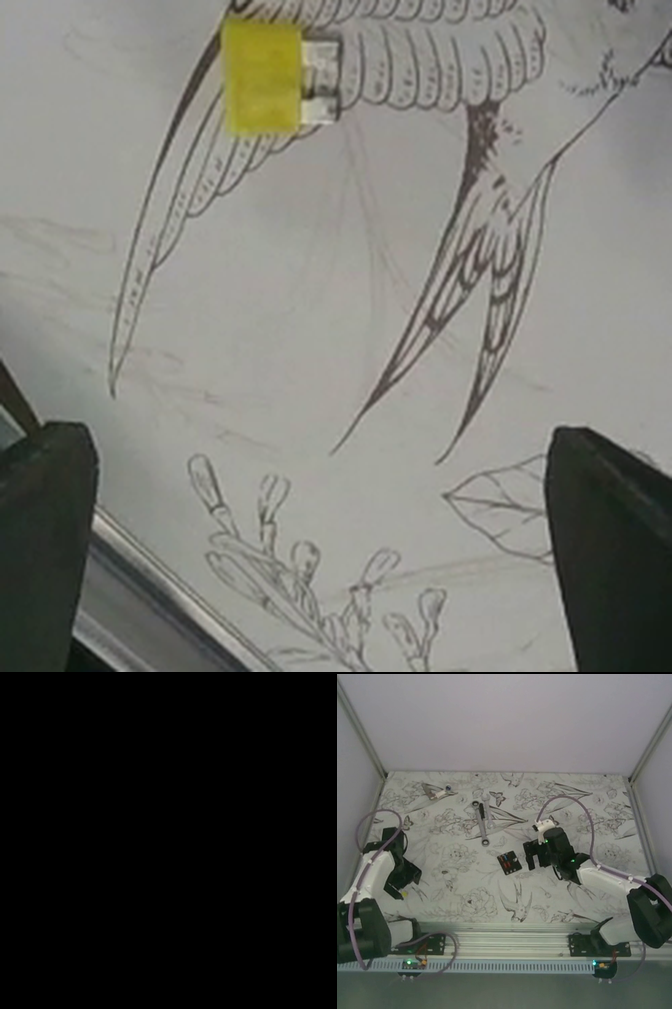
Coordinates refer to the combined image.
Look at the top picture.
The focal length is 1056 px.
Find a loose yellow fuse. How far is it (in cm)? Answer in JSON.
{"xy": [277, 78], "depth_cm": 16.7}
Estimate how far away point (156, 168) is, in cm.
18.4
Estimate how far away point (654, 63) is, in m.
0.164
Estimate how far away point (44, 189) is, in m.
0.189
